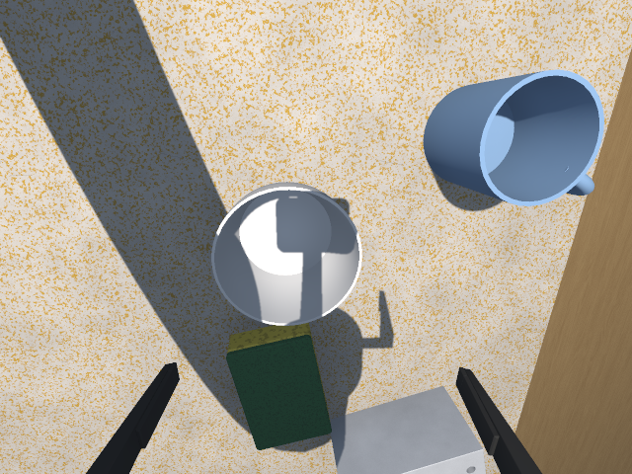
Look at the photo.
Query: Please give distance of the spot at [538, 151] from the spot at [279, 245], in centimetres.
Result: 21 centimeters
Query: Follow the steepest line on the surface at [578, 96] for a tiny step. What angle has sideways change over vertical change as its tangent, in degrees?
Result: 0 degrees
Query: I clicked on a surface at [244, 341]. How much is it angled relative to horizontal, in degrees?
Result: 89 degrees
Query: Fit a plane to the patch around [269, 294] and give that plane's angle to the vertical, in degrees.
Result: 11 degrees
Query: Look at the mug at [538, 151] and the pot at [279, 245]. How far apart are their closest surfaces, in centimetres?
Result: 8 centimeters
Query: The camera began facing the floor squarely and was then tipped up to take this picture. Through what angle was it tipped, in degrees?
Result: 20 degrees
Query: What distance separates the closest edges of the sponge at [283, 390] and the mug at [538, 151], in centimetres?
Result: 17 centimeters
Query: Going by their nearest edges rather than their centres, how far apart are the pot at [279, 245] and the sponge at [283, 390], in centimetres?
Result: 4 centimeters
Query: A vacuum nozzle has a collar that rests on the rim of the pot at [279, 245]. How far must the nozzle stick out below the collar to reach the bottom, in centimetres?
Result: 6 centimeters
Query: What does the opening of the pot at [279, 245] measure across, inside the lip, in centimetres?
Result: 10 centimeters
